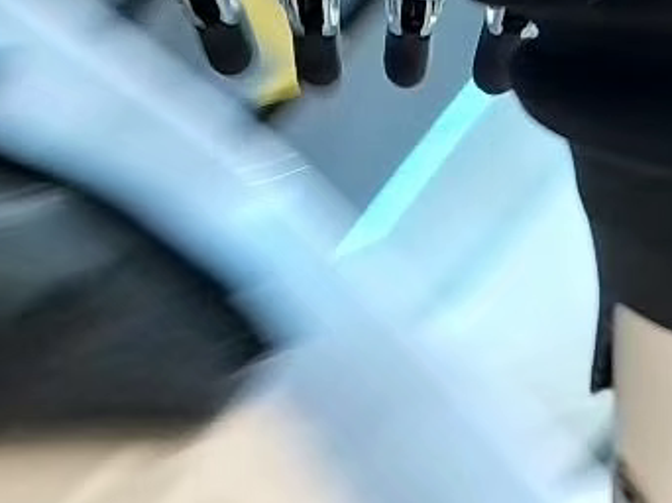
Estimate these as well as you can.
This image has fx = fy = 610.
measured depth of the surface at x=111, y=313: 0.22 meters
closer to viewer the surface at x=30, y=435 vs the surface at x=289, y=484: the surface at x=30, y=435
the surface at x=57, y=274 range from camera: 0.21 meters
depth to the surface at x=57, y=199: 0.22 meters
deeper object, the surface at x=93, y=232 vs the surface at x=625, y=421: the surface at x=93, y=232
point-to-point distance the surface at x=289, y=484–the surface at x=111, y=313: 0.10 meters
